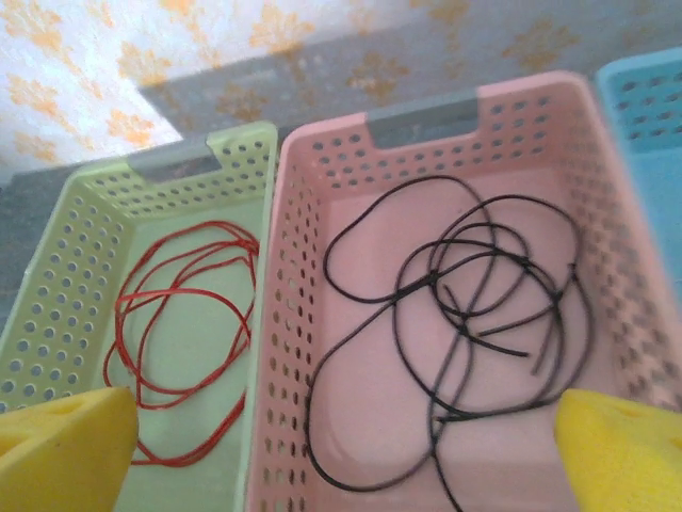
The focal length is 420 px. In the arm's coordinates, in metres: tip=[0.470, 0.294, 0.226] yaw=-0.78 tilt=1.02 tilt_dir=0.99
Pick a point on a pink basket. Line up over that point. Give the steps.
Pink basket: at (279, 320)
Where the gripper would land: (444, 466)
Error right in the image ≈ -0.085 m
Error up in the image ≈ 0.080 m
Image right, in the arm's axes = (cos(yaw), sin(yaw)) = (cos(-0.78), sin(-0.78)) = (0.711, -0.703)
Image up, in the arm's axes = (-sin(yaw), cos(yaw)) = (0.703, 0.711)
Move = error right * image right + error up * image up = -0.085 * (0.711, -0.703) + 0.080 * (0.703, 0.711) = (-0.004, 0.117) m
Target = tip + move = (0.470, 0.294) + (-0.004, 0.117) = (0.466, 0.411) m
Distance to move = sqrt((-0.004)^2 + 0.117^2) = 0.117 m
Lined up before the move (within 0.02 m)? 0.117 >= 0.02, so no
